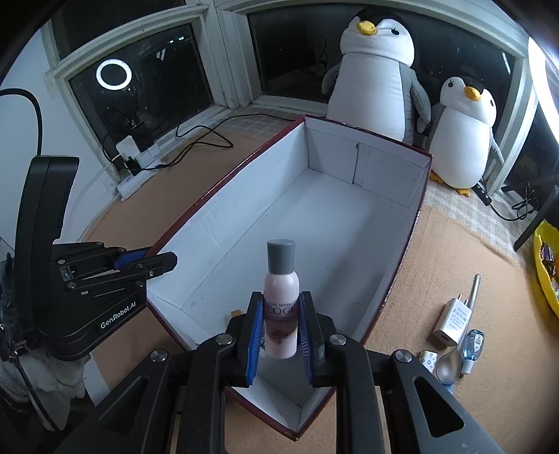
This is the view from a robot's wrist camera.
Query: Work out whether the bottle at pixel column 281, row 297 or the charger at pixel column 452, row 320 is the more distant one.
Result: The charger.
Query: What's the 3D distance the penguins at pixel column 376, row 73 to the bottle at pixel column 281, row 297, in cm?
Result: Roughly 35.3 cm.
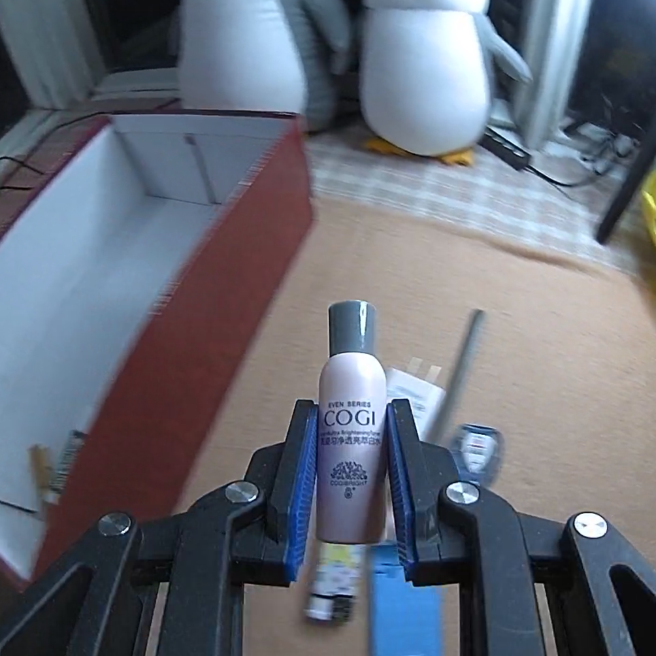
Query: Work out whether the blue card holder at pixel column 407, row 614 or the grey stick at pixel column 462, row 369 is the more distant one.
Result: The grey stick.
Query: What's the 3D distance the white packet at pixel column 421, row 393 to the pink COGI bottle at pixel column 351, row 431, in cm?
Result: Roughly 13.1 cm.
